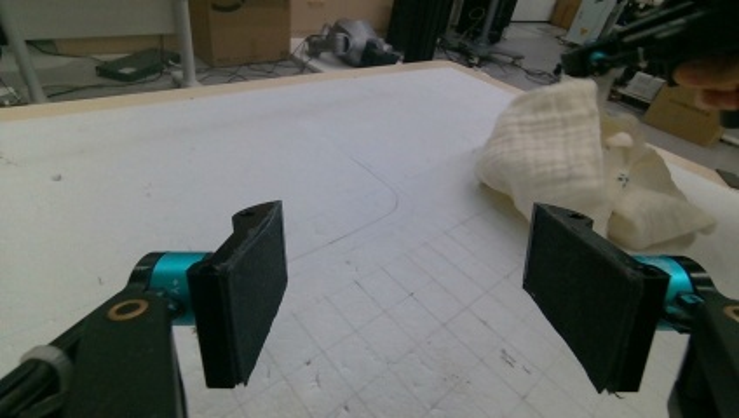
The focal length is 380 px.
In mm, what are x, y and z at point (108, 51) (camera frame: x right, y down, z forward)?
(-1424, -859, 2055)

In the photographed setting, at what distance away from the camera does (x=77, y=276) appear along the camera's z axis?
0.182 m

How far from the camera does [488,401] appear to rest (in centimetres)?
16.6

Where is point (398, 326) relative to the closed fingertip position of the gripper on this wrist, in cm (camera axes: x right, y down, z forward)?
(0.4, 5.3, 7.7)

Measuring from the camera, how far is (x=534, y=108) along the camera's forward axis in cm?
28.3

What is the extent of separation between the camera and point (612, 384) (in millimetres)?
70

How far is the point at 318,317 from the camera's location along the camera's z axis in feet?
0.611

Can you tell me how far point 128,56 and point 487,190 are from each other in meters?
2.326

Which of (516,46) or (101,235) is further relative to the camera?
(516,46)

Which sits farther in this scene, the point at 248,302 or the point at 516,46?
the point at 516,46

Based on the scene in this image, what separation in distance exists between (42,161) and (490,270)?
11.90 inches

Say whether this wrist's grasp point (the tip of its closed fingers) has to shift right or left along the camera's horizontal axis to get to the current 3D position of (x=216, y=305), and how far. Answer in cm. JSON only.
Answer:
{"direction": "left", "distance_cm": 3.8}

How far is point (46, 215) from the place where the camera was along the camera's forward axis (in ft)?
0.692

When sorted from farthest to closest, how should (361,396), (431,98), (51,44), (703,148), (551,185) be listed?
(703,148)
(51,44)
(431,98)
(551,185)
(361,396)

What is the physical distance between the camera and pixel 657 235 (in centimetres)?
27.5

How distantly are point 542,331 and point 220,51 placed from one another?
2.336m

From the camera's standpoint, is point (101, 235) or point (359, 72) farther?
point (359, 72)

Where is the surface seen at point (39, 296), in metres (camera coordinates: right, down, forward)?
(-0.150, 0.041, 0.170)

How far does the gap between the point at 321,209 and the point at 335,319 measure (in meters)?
0.089

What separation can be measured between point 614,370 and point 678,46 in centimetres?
28.7

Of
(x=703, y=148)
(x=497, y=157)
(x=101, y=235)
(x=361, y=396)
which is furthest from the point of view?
(x=703, y=148)

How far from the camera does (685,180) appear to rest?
40.2 centimetres

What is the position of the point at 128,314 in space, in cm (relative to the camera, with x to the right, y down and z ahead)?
(-3.9, 1.8, 6.1)

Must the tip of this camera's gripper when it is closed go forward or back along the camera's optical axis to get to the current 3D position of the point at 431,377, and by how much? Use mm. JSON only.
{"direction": "forward", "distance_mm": 58}

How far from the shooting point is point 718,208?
0.363m

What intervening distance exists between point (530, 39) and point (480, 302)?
189.11 inches

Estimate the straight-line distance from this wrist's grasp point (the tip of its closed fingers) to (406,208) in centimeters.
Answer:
16.3
